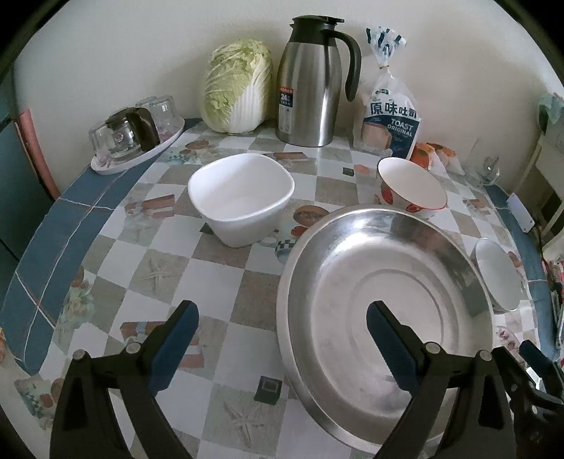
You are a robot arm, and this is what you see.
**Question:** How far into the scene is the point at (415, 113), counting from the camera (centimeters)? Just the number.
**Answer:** 29.7

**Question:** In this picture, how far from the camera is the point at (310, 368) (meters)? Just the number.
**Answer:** 0.140

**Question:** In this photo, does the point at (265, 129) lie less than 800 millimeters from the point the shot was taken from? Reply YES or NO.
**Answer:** YES

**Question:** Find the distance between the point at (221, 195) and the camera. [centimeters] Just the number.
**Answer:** 28.0

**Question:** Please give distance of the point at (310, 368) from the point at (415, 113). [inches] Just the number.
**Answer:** 17.3

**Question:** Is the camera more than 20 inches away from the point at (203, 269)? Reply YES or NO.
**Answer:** NO

